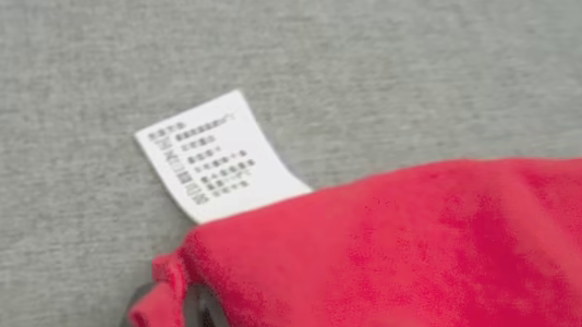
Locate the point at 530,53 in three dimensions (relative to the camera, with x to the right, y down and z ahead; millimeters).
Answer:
(64, -29, 166)

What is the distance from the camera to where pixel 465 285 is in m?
0.114

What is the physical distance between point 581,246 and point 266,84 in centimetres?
7.8

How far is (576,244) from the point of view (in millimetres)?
126

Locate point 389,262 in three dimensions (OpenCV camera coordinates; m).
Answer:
(0.019, 0.020, 0.111)

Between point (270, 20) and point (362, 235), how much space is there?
0.064 m

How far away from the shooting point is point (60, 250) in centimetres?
9.5

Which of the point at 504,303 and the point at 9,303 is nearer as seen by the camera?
the point at 9,303

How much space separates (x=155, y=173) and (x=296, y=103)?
0.040 meters

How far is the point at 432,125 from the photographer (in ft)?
0.462

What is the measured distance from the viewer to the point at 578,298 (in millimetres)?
114

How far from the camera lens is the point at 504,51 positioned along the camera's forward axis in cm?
16.4

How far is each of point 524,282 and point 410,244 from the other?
24mm

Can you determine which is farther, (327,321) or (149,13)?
(149,13)

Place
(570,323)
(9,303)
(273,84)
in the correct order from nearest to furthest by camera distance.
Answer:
(9,303) → (570,323) → (273,84)

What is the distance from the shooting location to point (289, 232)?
0.105 m

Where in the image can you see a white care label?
[217, 157]

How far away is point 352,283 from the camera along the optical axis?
0.342 ft
